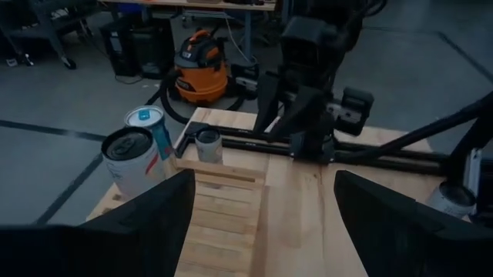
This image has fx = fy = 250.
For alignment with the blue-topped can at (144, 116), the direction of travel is left.
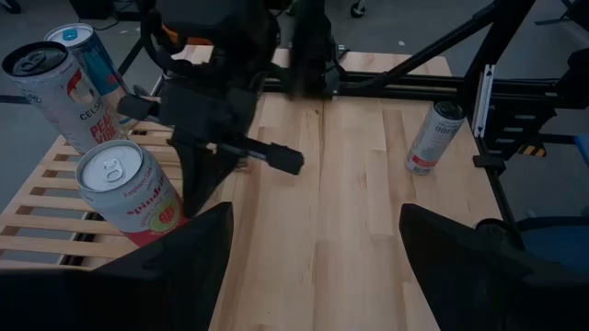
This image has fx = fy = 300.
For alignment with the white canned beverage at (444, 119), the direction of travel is right.
